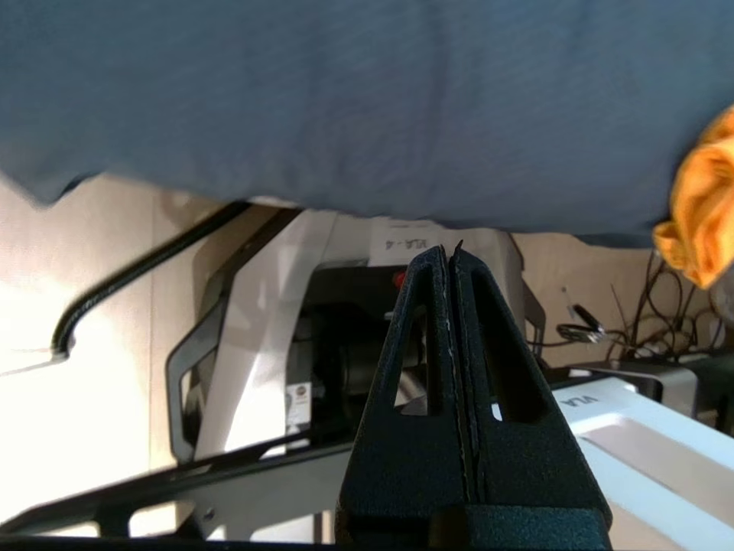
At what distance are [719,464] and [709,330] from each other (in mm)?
1431

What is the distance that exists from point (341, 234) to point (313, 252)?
5.6cm

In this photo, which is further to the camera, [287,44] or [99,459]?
[99,459]

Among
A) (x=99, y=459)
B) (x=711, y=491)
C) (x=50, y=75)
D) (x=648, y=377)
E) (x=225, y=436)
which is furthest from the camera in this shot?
(x=99, y=459)

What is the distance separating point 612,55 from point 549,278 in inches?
36.18

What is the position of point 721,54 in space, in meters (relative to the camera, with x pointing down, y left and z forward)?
(-0.166, -0.265, 0.351)

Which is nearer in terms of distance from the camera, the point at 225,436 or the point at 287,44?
the point at 287,44

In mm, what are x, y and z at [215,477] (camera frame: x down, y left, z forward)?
(130, 97, 325)

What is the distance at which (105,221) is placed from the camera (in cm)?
81.3

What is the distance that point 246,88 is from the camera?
0.826ft

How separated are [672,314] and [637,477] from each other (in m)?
1.298

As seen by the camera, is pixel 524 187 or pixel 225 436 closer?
pixel 524 187

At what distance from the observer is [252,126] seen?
274mm

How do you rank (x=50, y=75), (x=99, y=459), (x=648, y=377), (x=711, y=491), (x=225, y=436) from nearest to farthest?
1. (x=50, y=75)
2. (x=711, y=491)
3. (x=648, y=377)
4. (x=225, y=436)
5. (x=99, y=459)

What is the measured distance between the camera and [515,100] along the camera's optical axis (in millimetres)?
298

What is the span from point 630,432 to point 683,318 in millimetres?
1268

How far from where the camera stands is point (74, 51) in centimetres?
21.4

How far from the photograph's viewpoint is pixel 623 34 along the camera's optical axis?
312mm

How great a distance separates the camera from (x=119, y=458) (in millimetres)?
897

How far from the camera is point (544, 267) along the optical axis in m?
1.159

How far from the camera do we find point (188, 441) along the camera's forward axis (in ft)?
2.196

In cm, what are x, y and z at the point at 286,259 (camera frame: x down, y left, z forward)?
(-2.0, 10.3, 65.2)

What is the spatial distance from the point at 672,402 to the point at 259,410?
497 mm
